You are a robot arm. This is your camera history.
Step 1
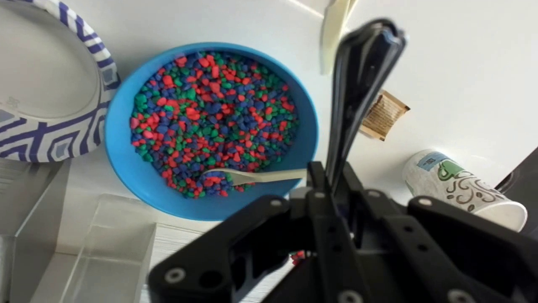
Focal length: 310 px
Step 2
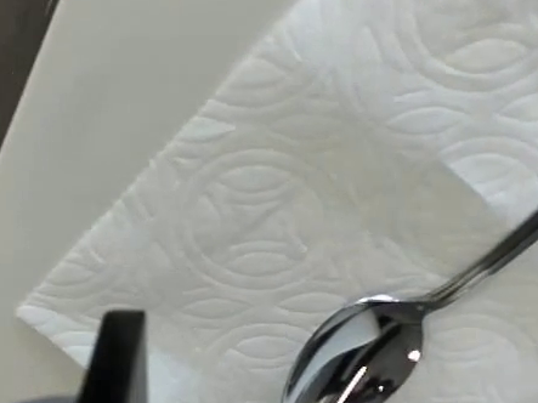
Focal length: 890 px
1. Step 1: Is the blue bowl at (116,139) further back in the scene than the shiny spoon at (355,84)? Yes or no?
yes
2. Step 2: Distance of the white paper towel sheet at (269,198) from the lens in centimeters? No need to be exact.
It's roughly 30 centimeters from the lens.
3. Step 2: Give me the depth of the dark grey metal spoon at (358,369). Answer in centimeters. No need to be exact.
Depth: 33 centimeters.
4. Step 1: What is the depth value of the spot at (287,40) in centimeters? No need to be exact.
It's roughly 28 centimeters from the lens.
